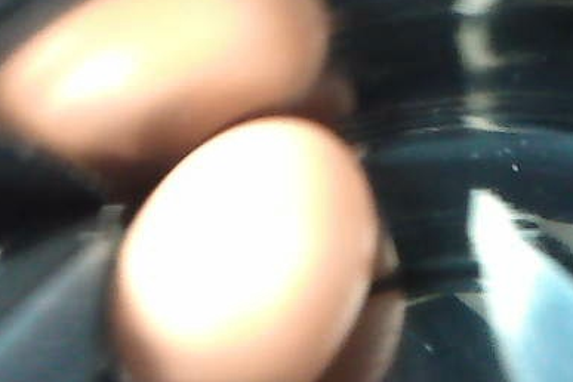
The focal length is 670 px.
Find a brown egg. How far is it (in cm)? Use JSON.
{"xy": [246, 261], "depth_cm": 9.3}
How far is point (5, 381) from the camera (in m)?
0.09
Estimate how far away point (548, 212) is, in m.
0.15
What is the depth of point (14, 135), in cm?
10.2
